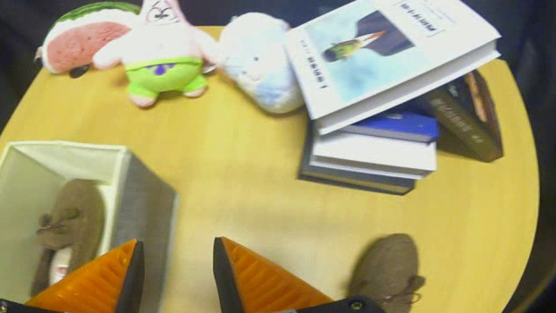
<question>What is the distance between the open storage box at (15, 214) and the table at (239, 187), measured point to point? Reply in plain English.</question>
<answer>It comes to 32.1 centimetres.</answer>
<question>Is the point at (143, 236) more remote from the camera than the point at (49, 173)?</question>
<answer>no</answer>
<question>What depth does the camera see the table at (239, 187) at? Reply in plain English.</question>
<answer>It's roughly 42.0 centimetres from the lens.</answer>
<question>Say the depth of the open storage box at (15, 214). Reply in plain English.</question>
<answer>About 26.6 centimetres.</answer>
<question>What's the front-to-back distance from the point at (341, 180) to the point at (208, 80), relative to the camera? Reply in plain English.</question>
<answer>Something like 10.5 centimetres.</answer>
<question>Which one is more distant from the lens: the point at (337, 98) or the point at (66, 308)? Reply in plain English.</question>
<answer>The point at (337, 98), by depth.</answer>
